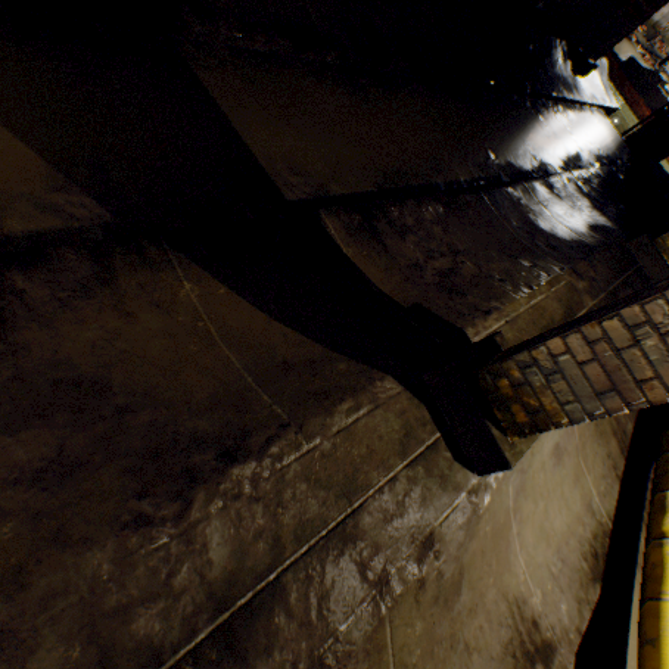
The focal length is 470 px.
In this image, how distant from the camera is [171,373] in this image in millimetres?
2163

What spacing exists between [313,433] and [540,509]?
79.8 inches

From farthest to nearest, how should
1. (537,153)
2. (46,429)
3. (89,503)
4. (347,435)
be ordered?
(537,153) > (347,435) > (46,429) > (89,503)

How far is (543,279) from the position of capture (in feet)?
14.1

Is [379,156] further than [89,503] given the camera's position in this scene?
Yes

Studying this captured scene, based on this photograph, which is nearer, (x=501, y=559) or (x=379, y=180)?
(x=501, y=559)

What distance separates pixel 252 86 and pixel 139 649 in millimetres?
3652

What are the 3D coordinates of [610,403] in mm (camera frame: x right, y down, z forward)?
(1272, 306, 2215)

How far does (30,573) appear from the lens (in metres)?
1.46

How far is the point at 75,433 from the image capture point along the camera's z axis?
5.98 feet

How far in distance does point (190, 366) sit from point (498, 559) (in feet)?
6.94

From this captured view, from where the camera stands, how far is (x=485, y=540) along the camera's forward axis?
2.78 m

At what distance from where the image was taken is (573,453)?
3.85 m

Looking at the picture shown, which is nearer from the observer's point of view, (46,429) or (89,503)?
(89,503)

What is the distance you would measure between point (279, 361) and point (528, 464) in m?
1.85

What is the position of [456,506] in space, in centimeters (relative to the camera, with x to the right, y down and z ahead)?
(63, 88, 255)

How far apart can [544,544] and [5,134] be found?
13.3ft

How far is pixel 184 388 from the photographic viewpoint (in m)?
2.14

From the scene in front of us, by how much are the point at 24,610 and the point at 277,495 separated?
874 millimetres

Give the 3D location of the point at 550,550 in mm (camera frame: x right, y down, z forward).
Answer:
(1457, 1440, 3341)

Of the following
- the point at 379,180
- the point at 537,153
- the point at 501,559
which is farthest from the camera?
the point at 537,153

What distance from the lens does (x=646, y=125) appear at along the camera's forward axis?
12807mm

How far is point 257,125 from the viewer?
3501 mm
